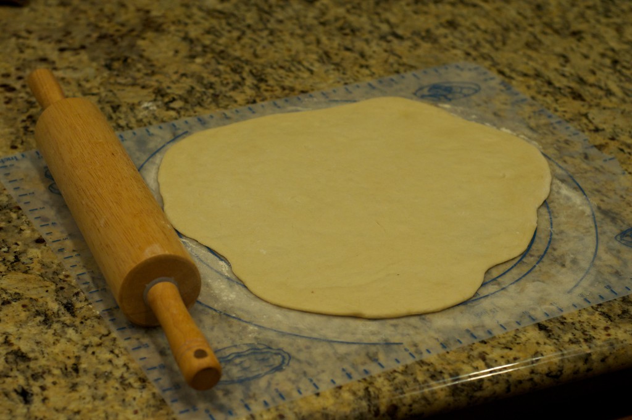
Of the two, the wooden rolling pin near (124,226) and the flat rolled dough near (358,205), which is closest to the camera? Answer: The wooden rolling pin is nearer the lens.
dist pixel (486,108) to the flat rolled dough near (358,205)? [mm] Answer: That's roughly 270 mm.
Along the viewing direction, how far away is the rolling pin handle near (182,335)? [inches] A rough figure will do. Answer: Looks like 32 in.
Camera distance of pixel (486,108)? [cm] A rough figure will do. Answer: Roughly 123 cm.
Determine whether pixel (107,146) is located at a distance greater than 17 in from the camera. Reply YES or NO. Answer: YES.
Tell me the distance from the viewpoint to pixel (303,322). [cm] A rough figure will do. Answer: I'd say 91 cm.
